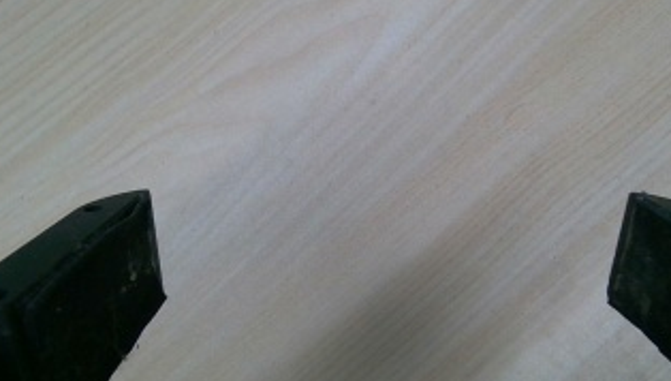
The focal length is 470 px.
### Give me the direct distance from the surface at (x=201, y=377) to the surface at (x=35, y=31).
15 centimeters

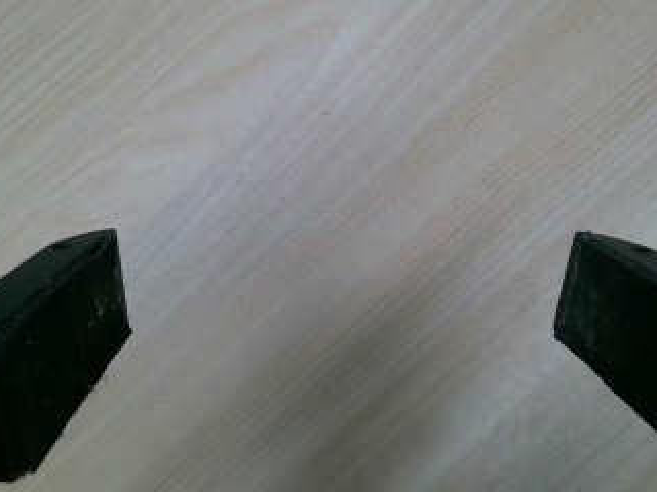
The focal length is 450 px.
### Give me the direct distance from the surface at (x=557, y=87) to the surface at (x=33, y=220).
19 centimeters

